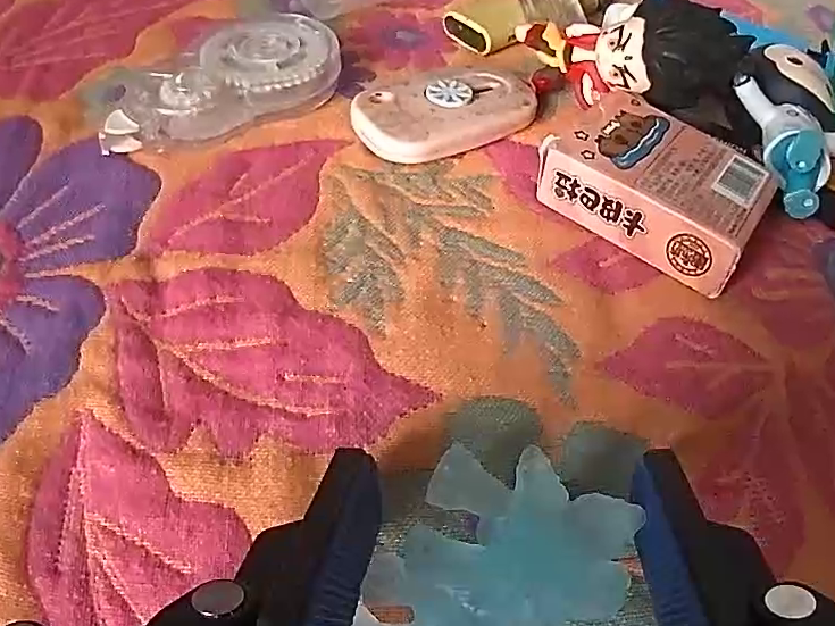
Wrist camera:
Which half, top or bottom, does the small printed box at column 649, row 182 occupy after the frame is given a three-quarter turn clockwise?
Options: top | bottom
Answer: top
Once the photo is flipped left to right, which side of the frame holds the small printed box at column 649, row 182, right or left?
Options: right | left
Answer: left
